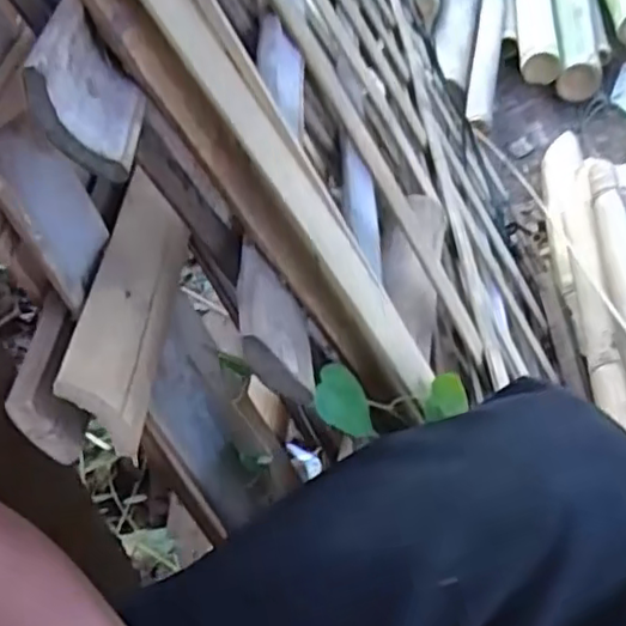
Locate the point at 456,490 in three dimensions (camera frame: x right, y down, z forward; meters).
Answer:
(0.058, 0.073, 0.327)

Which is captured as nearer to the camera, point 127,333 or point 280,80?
point 127,333

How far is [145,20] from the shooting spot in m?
0.31

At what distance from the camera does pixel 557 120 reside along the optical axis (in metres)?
1.72

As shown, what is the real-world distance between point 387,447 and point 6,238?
0.20 metres

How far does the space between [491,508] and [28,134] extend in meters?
0.26

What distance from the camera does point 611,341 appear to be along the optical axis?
991 millimetres

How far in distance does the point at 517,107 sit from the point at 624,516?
5.047 feet

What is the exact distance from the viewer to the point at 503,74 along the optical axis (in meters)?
1.78

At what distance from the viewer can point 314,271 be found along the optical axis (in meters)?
0.40

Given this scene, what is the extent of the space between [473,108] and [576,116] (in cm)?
24.3

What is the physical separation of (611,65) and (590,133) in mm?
201

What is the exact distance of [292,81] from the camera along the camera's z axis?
584mm

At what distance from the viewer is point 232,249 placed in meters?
0.39

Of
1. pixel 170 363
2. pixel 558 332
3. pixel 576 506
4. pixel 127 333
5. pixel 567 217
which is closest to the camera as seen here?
pixel 576 506

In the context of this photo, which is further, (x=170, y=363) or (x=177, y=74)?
(x=170, y=363)

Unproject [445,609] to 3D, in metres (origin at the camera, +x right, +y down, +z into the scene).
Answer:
(0.052, 0.118, 0.316)

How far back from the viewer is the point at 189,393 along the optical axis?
0.43 metres

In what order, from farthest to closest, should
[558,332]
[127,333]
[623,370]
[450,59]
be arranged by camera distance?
[450,59] → [558,332] → [623,370] → [127,333]

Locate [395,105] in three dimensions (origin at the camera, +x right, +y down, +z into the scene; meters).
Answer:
(0.091, -0.231, 0.895)

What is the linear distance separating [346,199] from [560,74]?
1.21m

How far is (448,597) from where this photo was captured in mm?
316

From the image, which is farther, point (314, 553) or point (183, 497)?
point (183, 497)
